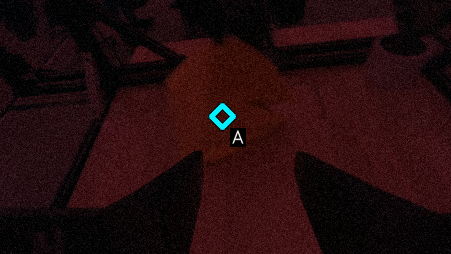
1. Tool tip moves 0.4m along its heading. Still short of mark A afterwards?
no
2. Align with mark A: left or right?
left
